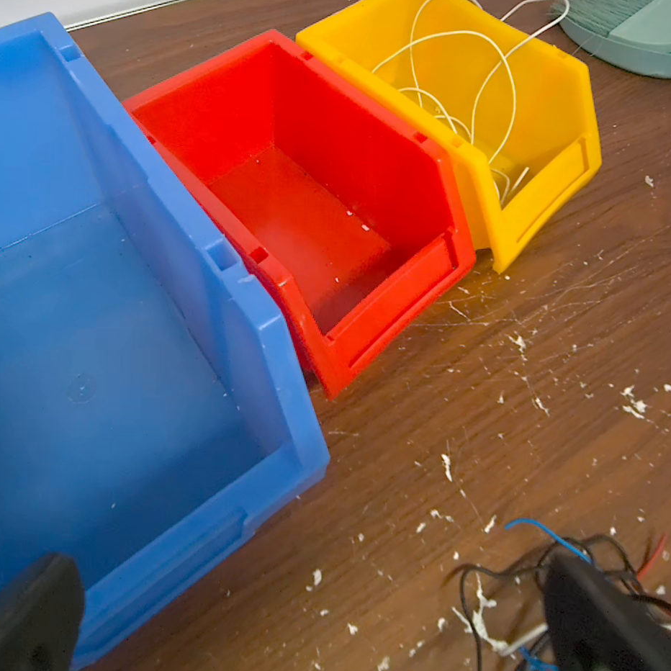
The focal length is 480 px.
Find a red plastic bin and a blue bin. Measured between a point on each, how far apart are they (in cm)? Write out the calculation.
Red plastic bin: pixel (315, 178), depth: about 35.0 cm
Blue bin: pixel (3, 364), depth: about 26.8 cm
Gap across the image: about 20.8 cm
Depth gap = 35.0 - 26.8 = 8.2 cm
Total distance = sqrt(gap across the image^2 + depth gap^2) = sqrt(20.8^2 + 8.2^2) = 22.4 cm
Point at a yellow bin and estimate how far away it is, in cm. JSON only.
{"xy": [546, 148], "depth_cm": 33.9}
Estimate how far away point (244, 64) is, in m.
0.301
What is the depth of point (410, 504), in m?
0.244
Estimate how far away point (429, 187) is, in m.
0.270
